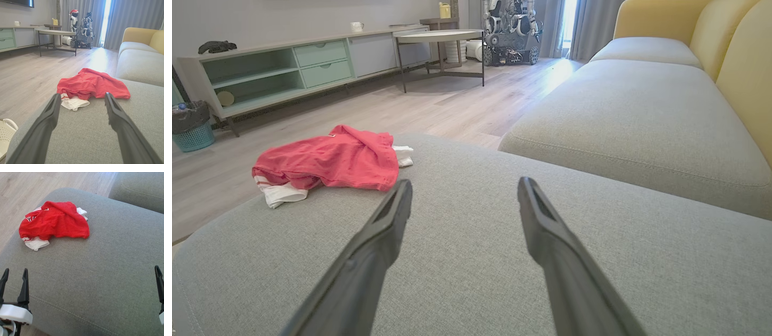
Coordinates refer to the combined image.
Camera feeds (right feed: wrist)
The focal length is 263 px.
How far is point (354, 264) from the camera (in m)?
0.069
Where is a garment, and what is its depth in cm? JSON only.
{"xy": [333, 158], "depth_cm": 43.2}
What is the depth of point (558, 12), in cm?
327.7
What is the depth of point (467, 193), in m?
0.387
